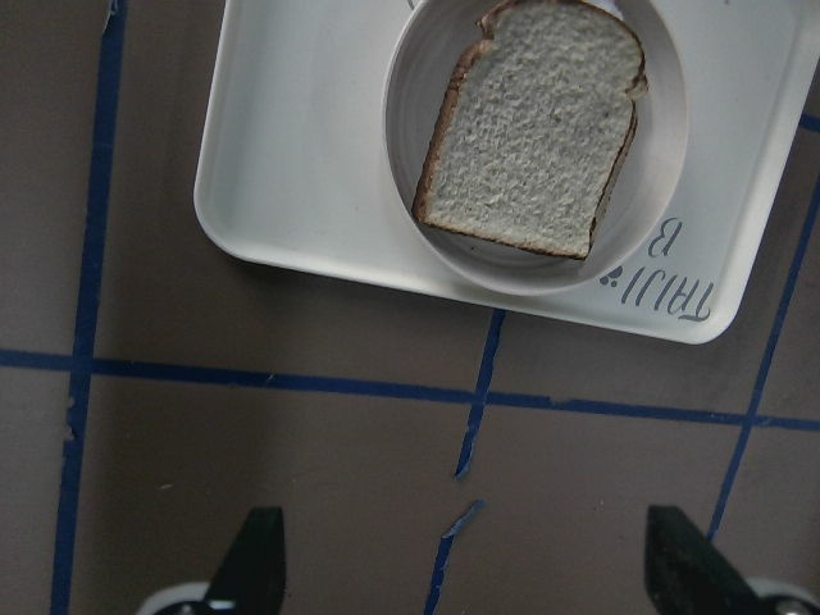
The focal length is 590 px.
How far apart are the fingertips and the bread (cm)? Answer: 23.2
